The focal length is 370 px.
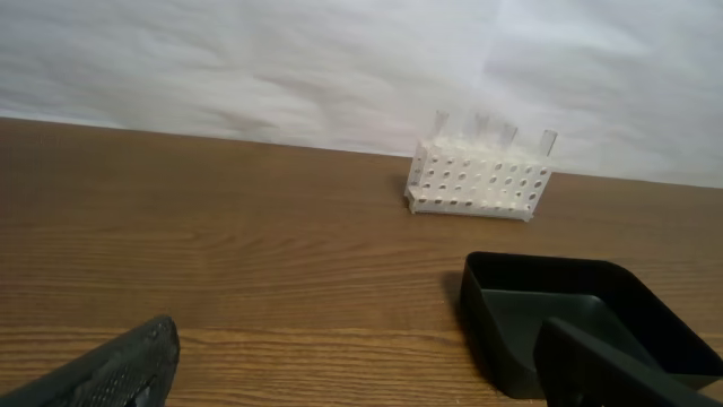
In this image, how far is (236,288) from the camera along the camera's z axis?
33.3 cm

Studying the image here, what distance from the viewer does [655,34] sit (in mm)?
586

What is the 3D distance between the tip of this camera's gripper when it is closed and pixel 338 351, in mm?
213

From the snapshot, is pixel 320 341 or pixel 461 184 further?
pixel 461 184

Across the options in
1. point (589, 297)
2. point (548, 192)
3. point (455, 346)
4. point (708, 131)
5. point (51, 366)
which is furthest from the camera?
point (708, 131)

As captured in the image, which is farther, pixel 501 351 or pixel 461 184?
pixel 461 184

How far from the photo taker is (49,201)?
400 mm

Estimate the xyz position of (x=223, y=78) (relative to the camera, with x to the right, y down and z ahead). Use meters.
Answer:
(-0.199, -0.193, 0.558)

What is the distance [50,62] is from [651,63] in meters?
0.949

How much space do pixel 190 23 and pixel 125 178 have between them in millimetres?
237

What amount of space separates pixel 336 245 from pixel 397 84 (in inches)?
12.24

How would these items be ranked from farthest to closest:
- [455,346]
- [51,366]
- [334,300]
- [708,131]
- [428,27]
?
[708,131] → [428,27] → [334,300] → [455,346] → [51,366]

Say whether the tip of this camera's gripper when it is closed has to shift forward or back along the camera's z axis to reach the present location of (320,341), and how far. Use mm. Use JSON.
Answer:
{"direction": "forward", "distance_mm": 201}

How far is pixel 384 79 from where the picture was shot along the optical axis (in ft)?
1.902

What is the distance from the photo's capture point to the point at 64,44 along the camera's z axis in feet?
1.703

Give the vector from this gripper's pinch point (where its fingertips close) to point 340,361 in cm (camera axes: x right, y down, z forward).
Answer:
(-1.0, 8.6, 18.9)

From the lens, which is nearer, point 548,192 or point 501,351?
point 501,351

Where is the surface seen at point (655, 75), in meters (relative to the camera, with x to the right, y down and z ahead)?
(0.519, -0.222, 0.622)

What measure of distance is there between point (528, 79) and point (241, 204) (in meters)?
0.499

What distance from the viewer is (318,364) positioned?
0.919ft

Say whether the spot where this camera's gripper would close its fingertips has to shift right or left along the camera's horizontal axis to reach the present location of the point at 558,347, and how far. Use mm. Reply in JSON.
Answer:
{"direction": "right", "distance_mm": 46}

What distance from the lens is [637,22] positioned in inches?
22.58

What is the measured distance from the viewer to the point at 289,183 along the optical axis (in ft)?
1.677

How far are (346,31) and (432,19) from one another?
0.129m

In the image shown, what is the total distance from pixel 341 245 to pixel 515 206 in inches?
10.21

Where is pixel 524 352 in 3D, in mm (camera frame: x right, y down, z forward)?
(150, 129, 318)

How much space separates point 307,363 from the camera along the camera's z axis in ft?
0.915
